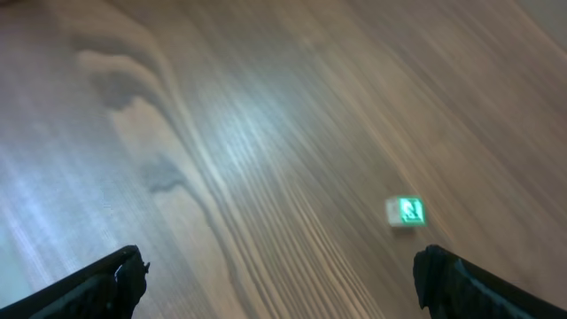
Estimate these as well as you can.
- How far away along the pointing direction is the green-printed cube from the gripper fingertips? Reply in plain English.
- 0.203 m.
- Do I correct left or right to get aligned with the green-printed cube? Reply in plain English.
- Right, judging by the image.
